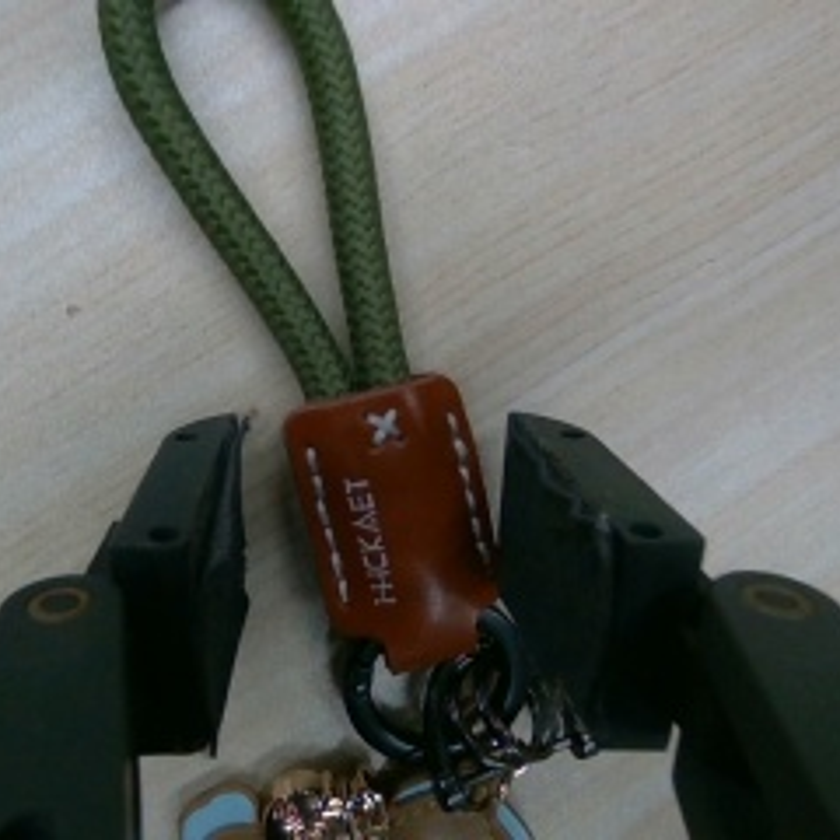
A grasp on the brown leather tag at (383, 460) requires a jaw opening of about 2.4 centimeters.
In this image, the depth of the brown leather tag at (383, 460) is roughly 10.0 centimeters.
